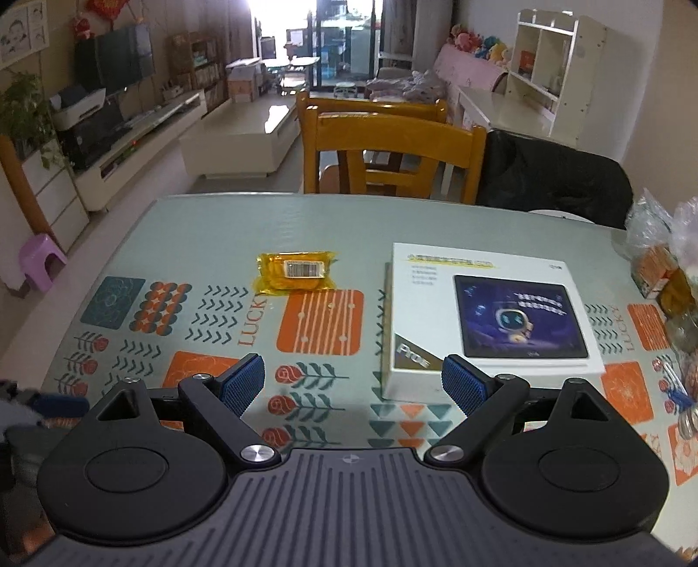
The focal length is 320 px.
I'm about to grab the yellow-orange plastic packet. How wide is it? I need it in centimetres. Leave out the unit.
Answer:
5.0
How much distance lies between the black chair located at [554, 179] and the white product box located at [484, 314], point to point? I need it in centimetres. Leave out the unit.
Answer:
52.5
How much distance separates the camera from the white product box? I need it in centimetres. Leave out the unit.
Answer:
32.6
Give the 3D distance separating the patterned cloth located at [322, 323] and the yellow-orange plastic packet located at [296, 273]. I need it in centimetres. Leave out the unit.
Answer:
7.2
